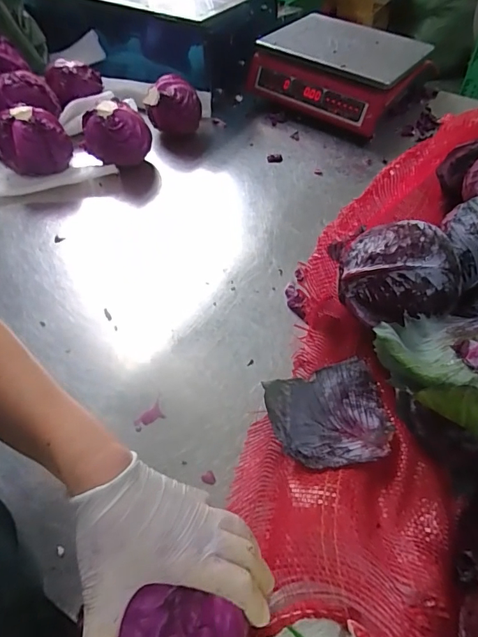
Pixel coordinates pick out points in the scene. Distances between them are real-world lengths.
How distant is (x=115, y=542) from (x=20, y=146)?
0.564m

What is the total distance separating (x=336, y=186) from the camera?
655 mm

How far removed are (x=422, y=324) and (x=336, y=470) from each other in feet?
0.525

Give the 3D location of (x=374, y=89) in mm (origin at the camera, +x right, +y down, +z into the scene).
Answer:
(217, -363, 642)

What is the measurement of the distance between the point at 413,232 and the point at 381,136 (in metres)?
0.391

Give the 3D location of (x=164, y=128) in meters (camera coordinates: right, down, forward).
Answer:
(-0.126, -0.330, 0.726)

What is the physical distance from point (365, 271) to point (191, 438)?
249 mm

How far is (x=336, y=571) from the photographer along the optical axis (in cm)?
33.9

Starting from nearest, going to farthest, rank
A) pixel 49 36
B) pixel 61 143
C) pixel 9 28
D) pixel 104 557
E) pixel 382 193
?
pixel 104 557 → pixel 382 193 → pixel 61 143 → pixel 9 28 → pixel 49 36

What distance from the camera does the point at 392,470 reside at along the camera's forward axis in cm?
39.0

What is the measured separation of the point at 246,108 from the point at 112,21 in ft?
0.925

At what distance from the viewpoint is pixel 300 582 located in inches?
13.76

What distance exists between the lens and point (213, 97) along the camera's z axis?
2.543ft

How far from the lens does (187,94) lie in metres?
0.687

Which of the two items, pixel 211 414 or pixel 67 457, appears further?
pixel 211 414

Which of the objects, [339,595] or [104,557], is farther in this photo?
[339,595]

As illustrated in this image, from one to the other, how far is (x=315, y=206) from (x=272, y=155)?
0.473 ft

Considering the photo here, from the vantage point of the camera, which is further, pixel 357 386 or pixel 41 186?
pixel 41 186

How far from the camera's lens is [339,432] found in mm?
434

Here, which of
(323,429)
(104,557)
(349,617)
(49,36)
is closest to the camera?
(104,557)

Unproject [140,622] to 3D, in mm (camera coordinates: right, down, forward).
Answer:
(-60, 187, 272)

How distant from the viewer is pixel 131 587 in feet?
0.877

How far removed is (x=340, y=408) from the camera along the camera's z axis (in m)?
0.450
